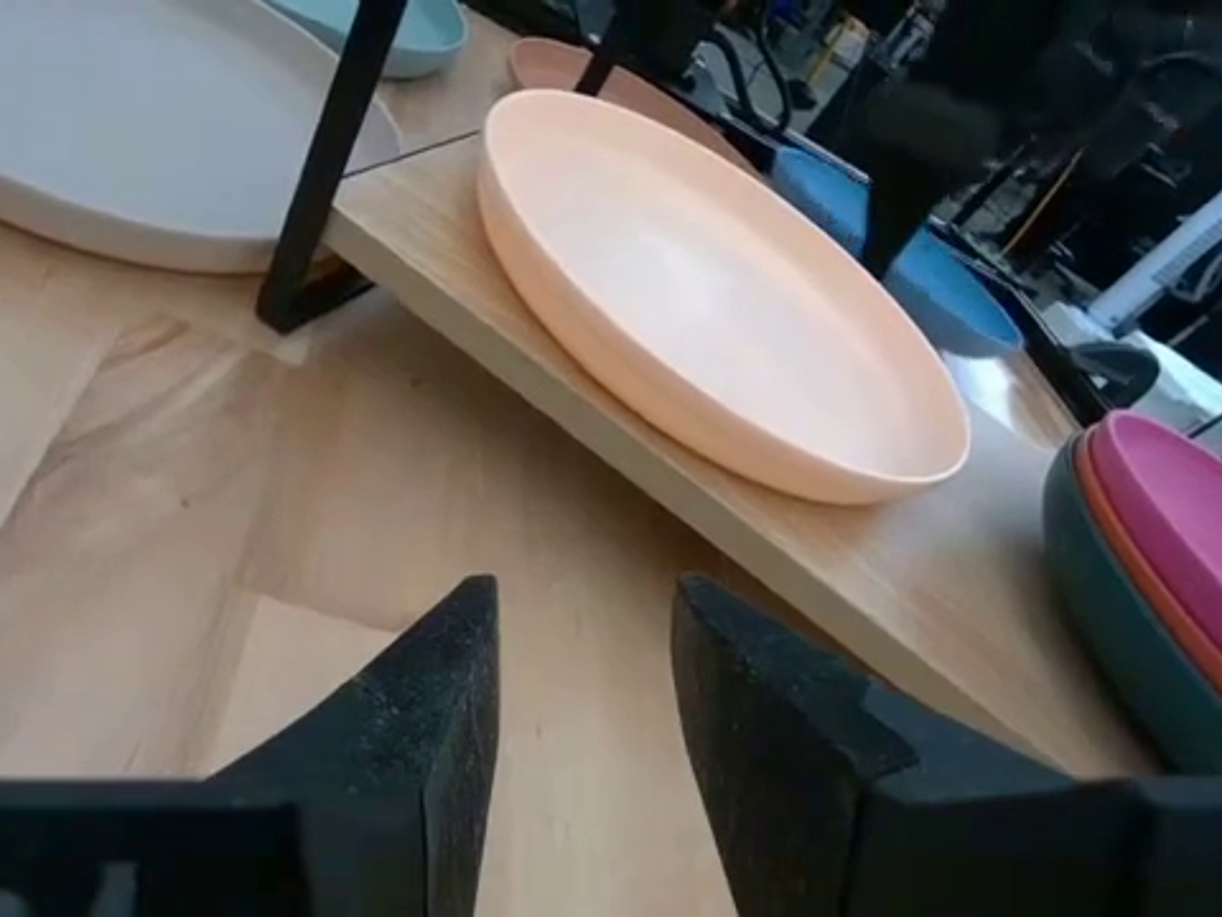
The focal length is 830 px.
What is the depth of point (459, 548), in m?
0.214
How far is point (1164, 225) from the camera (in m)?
3.428
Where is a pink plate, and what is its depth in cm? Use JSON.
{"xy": [711, 306], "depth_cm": 27.6}
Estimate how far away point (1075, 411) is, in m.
0.588
